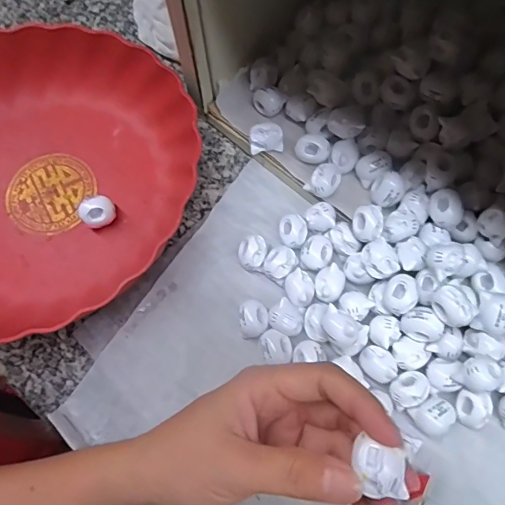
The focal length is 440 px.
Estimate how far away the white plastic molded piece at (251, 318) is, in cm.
30.5
